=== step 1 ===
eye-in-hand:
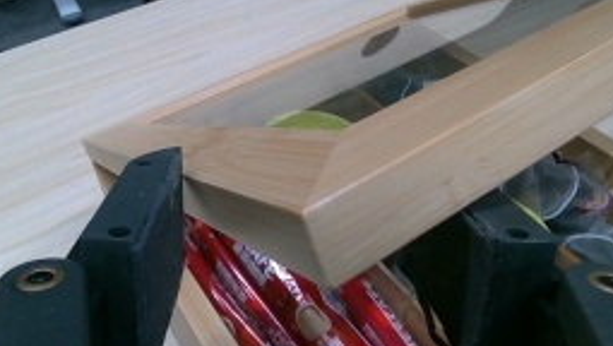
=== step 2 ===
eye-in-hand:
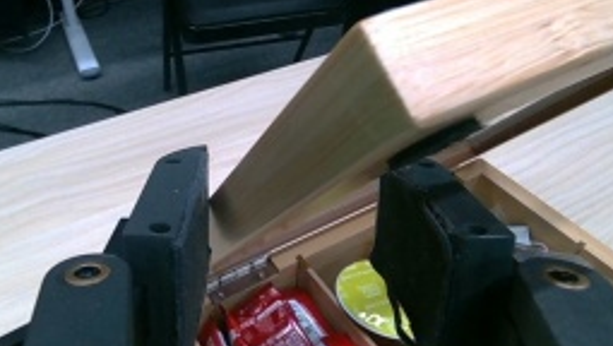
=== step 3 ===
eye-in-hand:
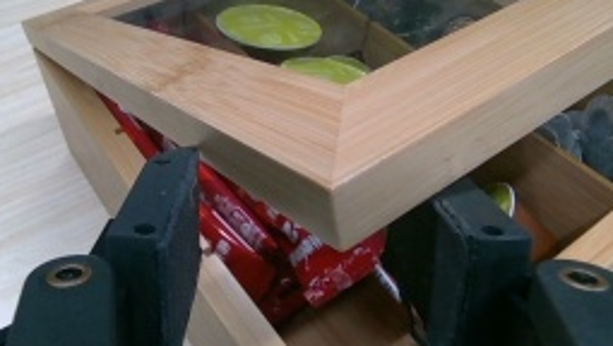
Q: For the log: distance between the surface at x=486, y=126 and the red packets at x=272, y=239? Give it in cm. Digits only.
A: 10.7
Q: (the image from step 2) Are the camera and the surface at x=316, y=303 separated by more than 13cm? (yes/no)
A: Yes
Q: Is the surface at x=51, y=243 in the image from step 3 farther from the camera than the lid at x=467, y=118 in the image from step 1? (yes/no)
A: Yes
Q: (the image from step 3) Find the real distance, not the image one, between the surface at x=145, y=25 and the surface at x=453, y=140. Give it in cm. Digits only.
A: 20.7
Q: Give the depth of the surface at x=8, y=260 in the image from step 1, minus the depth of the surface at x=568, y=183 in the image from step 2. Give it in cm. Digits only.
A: -15.1
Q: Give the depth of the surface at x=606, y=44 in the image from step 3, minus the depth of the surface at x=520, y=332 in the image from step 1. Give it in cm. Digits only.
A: 2.6
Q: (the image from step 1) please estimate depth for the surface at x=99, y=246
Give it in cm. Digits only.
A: 7.0
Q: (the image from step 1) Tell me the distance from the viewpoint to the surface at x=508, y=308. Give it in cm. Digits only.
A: 7.5
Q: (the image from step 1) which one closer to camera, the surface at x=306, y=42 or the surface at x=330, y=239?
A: surface at x=330, y=239
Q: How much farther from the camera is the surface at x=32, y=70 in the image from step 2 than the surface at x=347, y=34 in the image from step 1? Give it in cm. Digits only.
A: 136.0
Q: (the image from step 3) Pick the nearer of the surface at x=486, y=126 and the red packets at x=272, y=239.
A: surface at x=486, y=126
